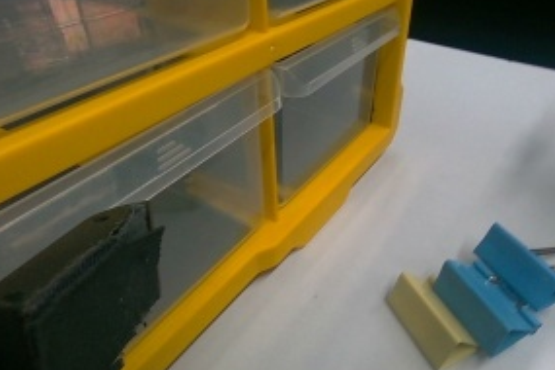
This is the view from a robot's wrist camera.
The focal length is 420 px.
how far and which way, in camera directions (left/right, up/down, forward/back), is the yellow organiser at column 162, row 80 from the blue binder clip at column 493, row 291? Use mm. No need to be exact. -> 126 millimetres to the left / 79 millimetres up / 69 millimetres back
In terms of width, is the blue binder clip smaller than 34 millimetres? -> no
